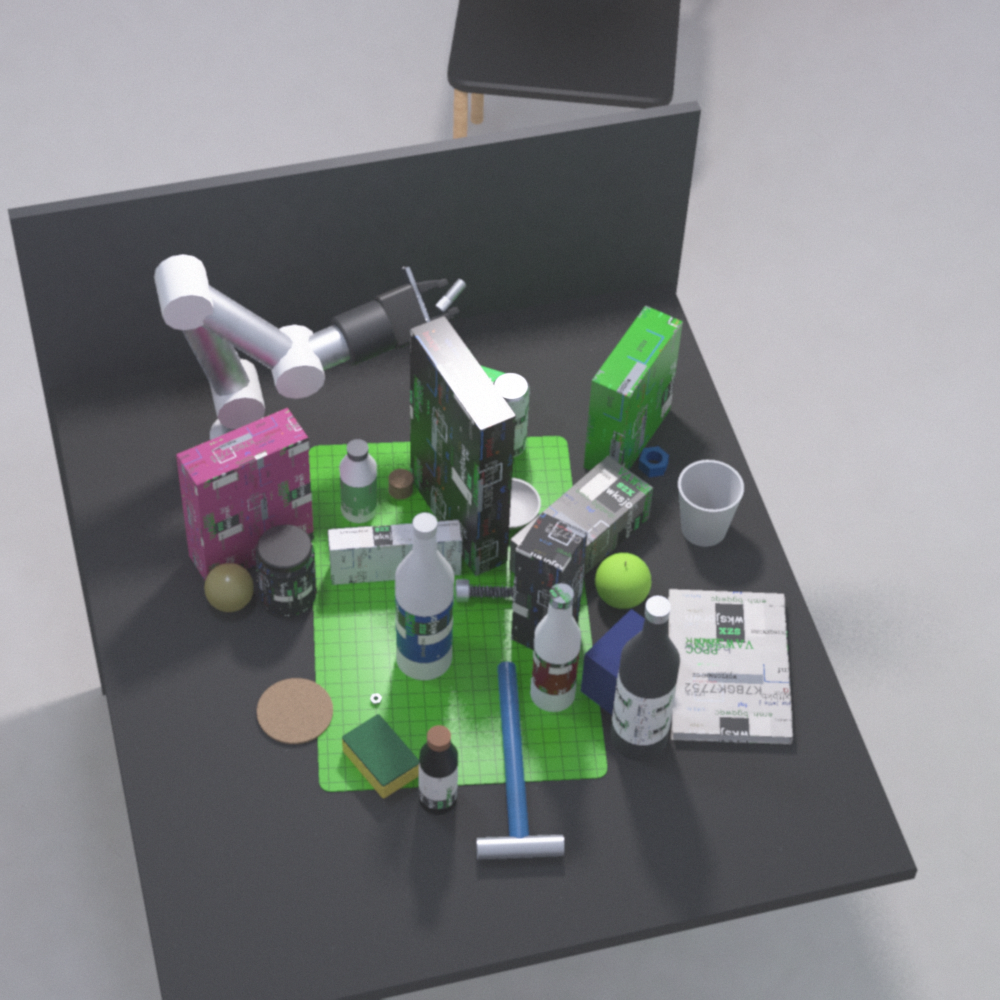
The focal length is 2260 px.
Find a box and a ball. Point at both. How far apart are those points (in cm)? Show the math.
Box: at (244, 490), depth ≈ 302.8 cm
Ball: at (229, 587), depth ≈ 307.1 cm
Offset across the image ≈ 13.4 cm
Depth offset = 307.1 − 302.8 = 4.3 cm
Distance = √(offset across the image² + depth offset²) = √(13.4² + 4.3²) = 14.1 cm
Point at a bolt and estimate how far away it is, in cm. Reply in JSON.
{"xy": [480, 591], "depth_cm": 312.8}
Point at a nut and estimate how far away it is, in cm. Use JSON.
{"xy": [656, 456], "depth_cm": 330.2}
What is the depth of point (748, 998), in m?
3.69
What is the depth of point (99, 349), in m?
3.32
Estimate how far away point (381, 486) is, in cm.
326.1
